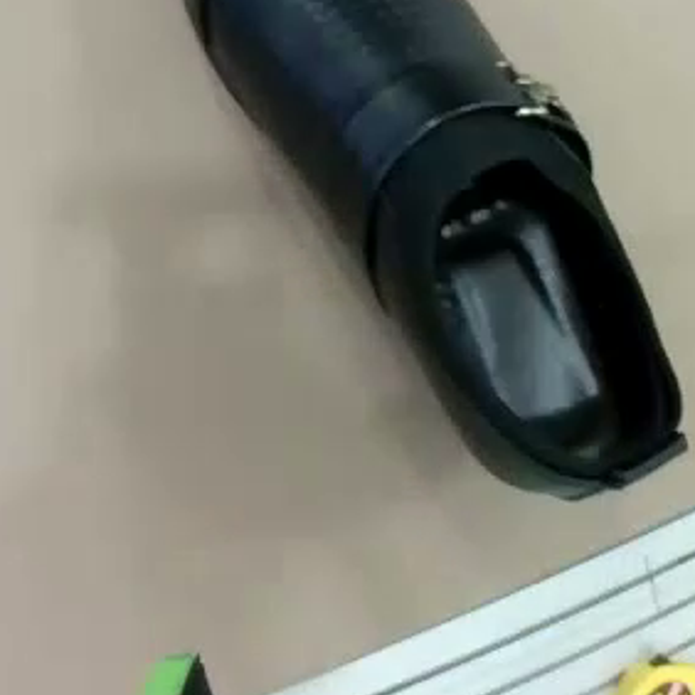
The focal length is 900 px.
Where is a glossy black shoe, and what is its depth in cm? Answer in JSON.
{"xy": [444, 158], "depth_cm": 22.8}
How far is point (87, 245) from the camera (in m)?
0.291
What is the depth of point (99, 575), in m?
0.308
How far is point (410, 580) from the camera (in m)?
0.345
